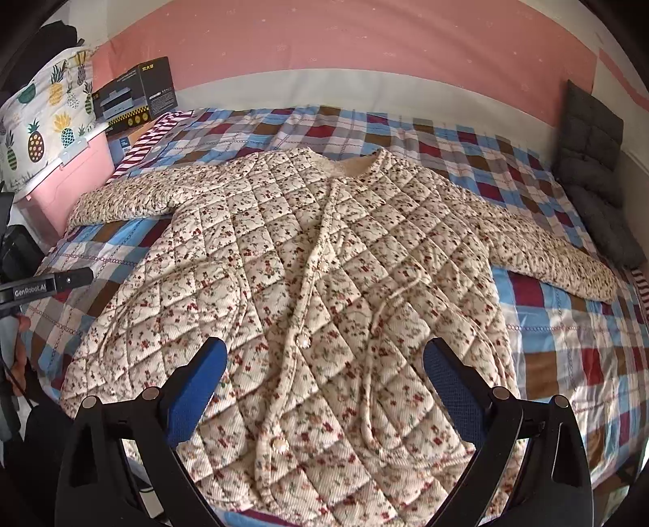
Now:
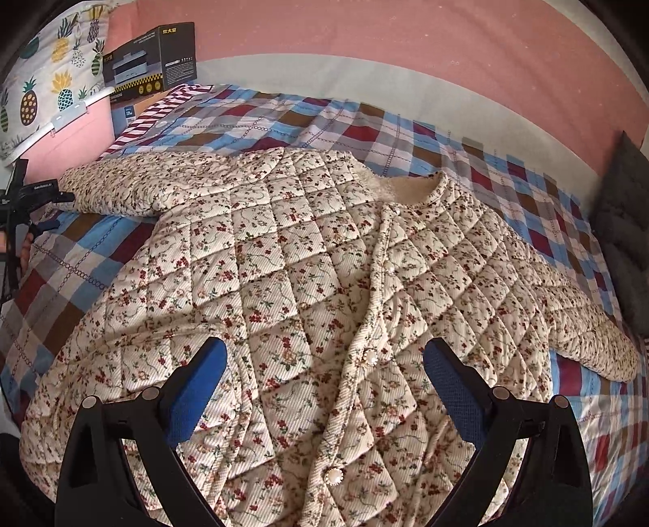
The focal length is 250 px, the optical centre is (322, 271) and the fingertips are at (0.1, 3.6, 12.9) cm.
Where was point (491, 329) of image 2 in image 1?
[421, 245]
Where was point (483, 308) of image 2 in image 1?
[414, 233]
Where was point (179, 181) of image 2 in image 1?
[185, 185]
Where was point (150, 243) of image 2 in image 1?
[172, 225]
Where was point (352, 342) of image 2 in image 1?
[309, 258]
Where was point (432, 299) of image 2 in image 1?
[369, 230]
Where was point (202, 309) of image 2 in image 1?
[213, 254]
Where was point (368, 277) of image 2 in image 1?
[321, 222]
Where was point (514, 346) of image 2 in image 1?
[445, 256]
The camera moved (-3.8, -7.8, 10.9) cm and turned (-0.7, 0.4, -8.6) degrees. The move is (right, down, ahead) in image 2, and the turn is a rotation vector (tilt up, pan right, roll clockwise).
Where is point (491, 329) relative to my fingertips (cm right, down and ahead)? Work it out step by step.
Same point in image 1: (421, 245)
Lens distortion: too large to triangulate
Depth by eye ≈ 20.9 cm
Right of the camera ≈ 17.3 cm
Down from the camera ≈ 5.9 cm
From the fingertips = (right, down, depth) - fingertips = (17.3, 5.9, 20.9) - (0.1, 3.6, 12.9) = (17.2, 2.3, 8.0) cm
Is that point where the fingertips would close? no
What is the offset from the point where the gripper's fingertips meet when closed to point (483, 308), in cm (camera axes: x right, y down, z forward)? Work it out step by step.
Same point in image 1: (414, 233)
Lens distortion: too large to triangulate
Depth by eye ≈ 22.4 cm
Right of the camera ≈ 17.2 cm
Down from the camera ≈ 3.9 cm
From the fingertips = (right, down, depth) - fingertips = (17.2, 3.9, 22.4) - (0.1, 3.6, 12.9) = (17.1, 0.3, 9.5) cm
Is that point where the fingertips would close? no
